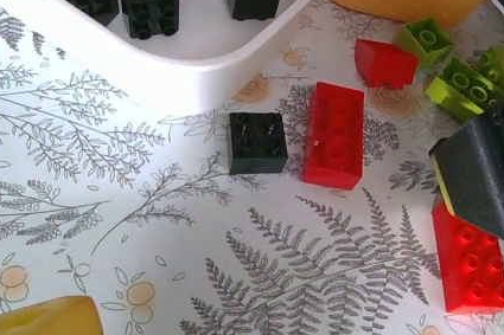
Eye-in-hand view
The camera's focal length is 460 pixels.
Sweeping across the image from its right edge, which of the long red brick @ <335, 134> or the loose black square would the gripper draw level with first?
the long red brick
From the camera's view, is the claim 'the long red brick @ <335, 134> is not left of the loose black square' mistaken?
no
